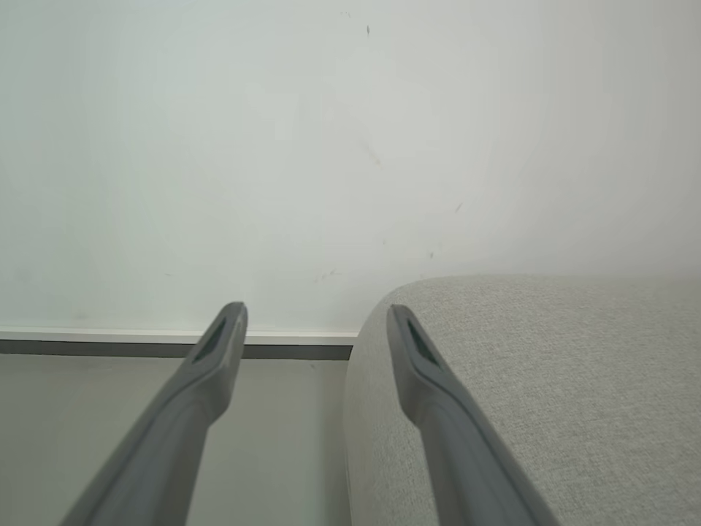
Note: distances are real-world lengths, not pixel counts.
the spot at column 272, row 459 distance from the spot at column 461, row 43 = 67.7 cm.
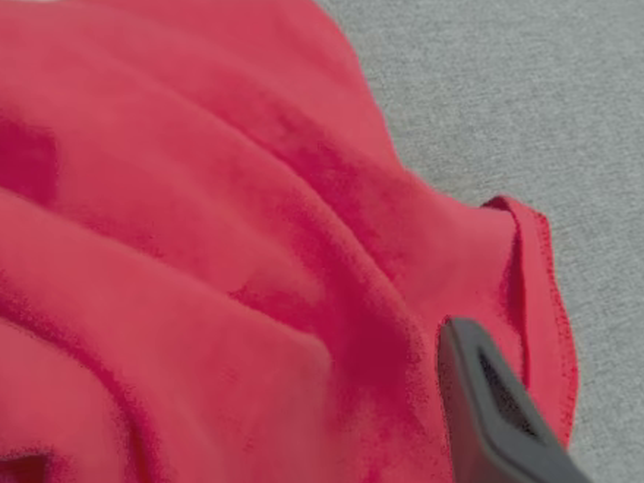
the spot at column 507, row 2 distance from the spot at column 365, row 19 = 6.8 cm.
